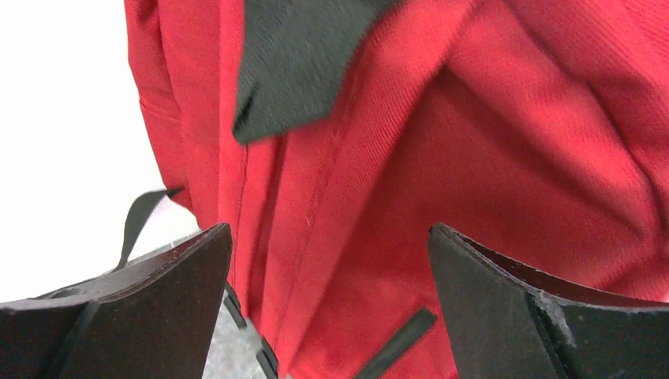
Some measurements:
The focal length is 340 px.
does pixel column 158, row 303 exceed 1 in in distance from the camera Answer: yes
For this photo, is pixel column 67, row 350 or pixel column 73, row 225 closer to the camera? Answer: From the camera's viewpoint, the closer of pixel column 67, row 350 and pixel column 73, row 225 is pixel column 67, row 350.
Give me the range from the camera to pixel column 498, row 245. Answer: The picture puts pixel column 498, row 245 at a depth of 6.3 in.
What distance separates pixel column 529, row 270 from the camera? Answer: In this image, the depth of pixel column 529, row 270 is roughly 3.6 in.
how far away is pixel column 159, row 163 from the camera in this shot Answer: Pixel column 159, row 163 lies at roughly 13.3 in from the camera.
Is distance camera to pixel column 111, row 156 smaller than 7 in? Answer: no
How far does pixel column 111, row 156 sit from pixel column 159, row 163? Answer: The segment joining pixel column 159, row 163 and pixel column 111, row 156 has a length of 1.6 in.
